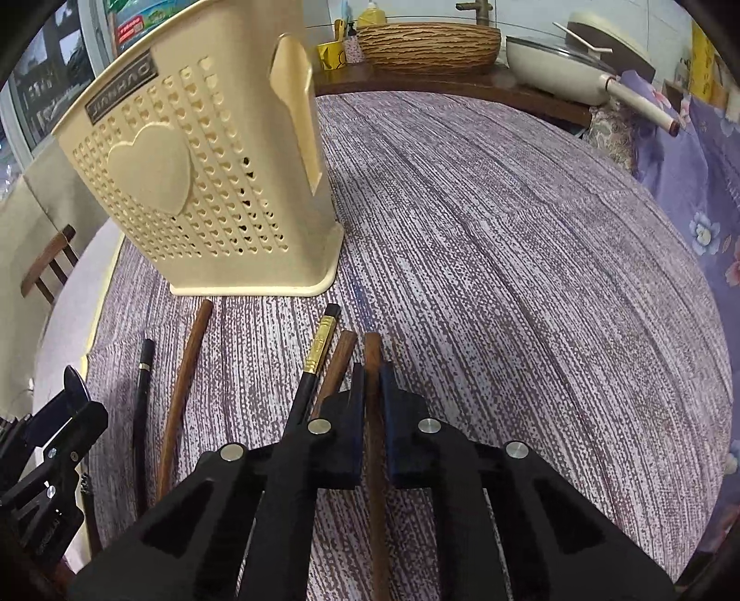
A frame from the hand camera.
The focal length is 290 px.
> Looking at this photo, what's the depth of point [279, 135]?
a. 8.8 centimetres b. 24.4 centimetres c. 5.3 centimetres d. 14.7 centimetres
a. 8.8 centimetres
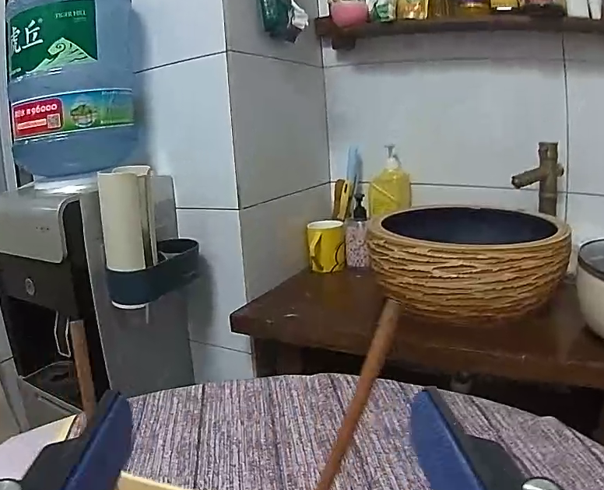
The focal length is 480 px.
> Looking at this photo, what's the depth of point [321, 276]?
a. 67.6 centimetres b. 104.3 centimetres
b. 104.3 centimetres
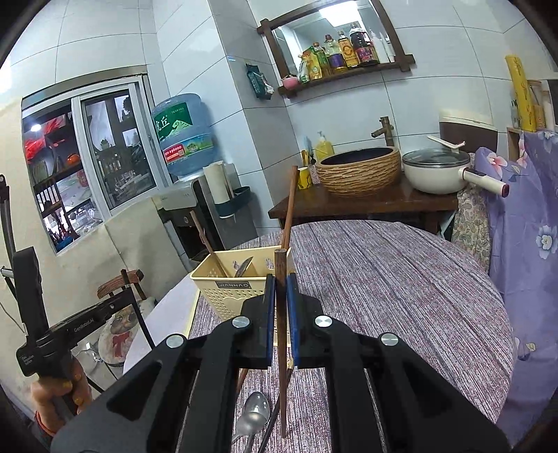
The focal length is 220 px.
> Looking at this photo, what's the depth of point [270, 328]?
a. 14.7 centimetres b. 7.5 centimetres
b. 7.5 centimetres
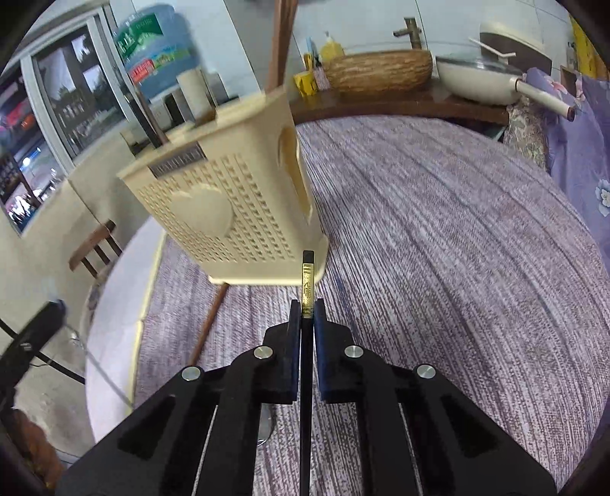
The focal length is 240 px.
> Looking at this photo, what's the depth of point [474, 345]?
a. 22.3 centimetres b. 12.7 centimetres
b. 12.7 centimetres
